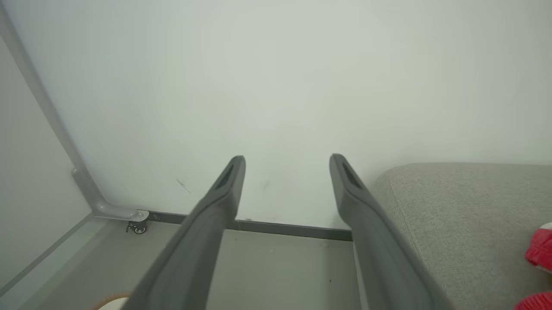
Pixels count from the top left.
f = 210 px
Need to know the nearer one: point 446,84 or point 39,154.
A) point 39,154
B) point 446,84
B
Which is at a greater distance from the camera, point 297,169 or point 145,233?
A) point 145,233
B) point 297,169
A
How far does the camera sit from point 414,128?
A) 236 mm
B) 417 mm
B
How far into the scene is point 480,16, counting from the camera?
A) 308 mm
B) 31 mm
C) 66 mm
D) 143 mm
A
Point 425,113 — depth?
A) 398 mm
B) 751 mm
A
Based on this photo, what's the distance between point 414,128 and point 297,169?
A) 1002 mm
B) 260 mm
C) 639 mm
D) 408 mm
B
